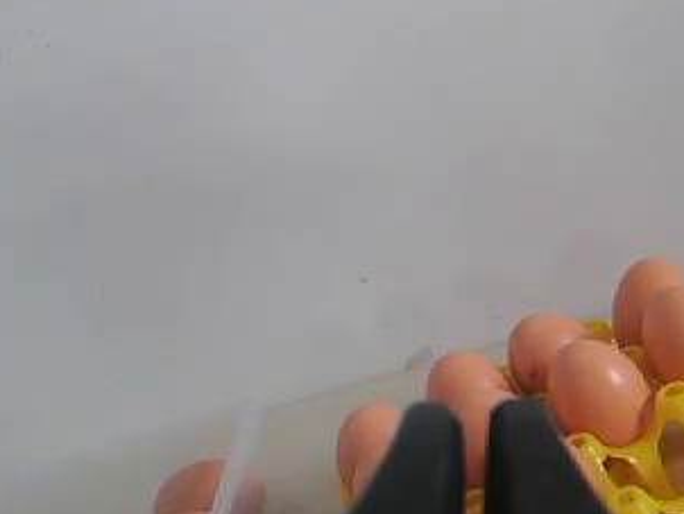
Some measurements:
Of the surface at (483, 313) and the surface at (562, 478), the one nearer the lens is the surface at (562, 478).
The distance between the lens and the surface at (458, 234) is 66.4 centimeters.
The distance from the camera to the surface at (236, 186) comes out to 68.7 centimeters.
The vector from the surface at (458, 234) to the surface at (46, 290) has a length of 27.4 centimeters.
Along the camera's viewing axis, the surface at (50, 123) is 69.5 centimeters out.
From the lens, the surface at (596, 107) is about 60.9 centimeters away.
